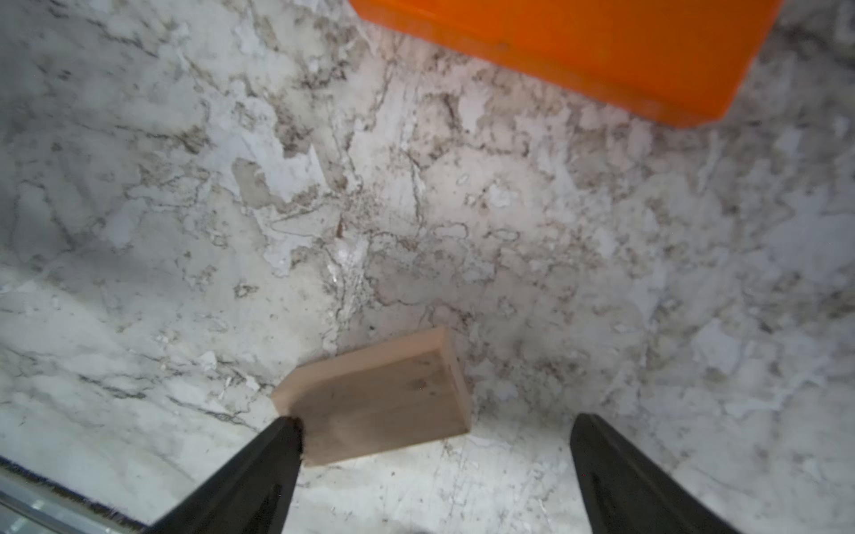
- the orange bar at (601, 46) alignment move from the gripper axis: right by 3.5 cm / up by 9.8 cm
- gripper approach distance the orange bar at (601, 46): 1.3 cm
